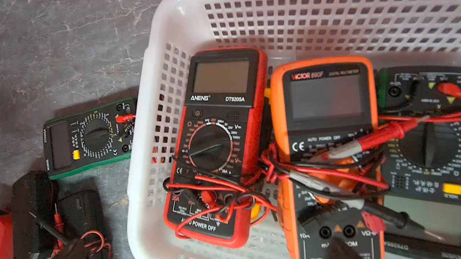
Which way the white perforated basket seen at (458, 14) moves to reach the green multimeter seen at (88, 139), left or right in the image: left.
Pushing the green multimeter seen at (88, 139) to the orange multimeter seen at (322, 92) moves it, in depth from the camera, closer
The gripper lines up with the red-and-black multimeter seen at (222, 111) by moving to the right.
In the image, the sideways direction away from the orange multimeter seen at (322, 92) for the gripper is left.
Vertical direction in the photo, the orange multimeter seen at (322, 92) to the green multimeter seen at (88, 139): down.
